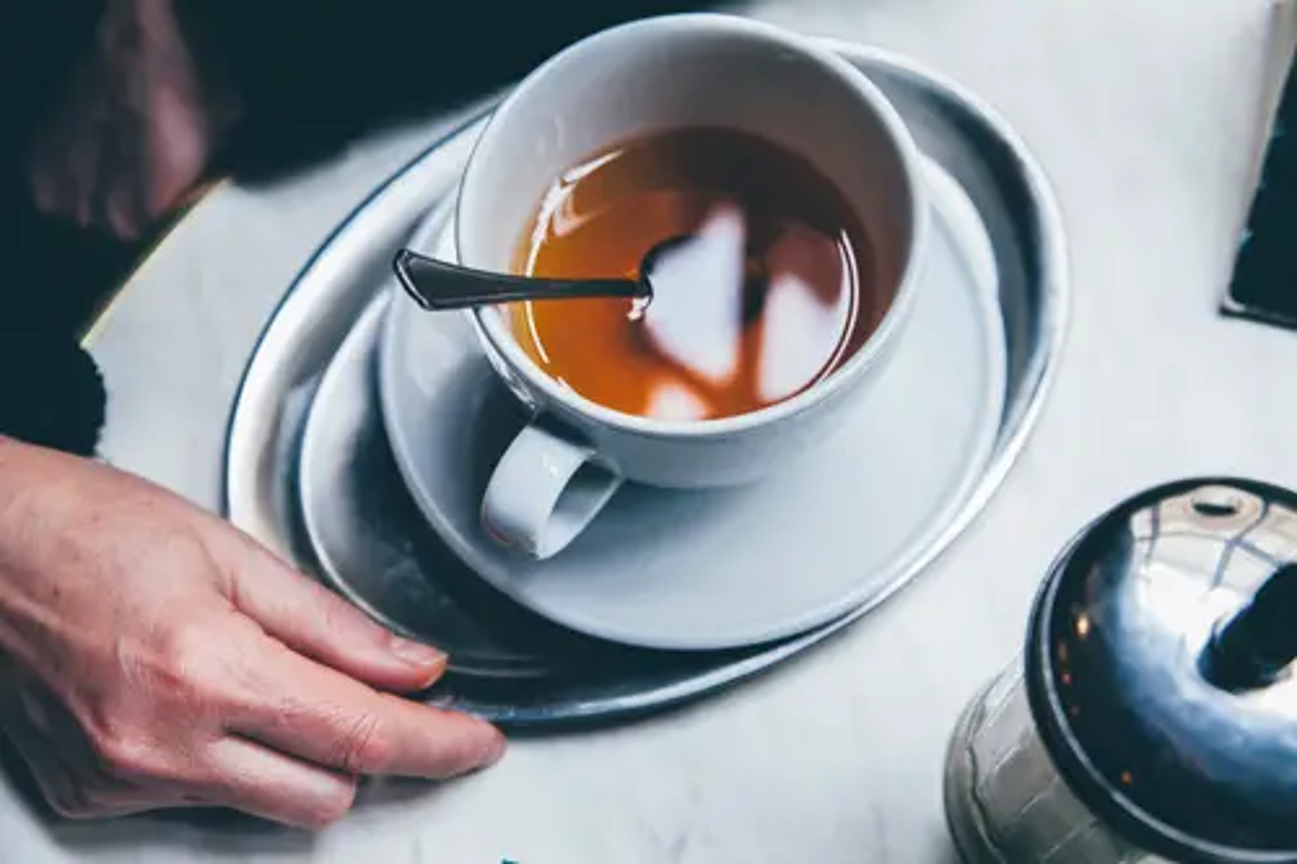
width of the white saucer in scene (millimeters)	135
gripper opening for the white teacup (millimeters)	106
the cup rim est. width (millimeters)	102
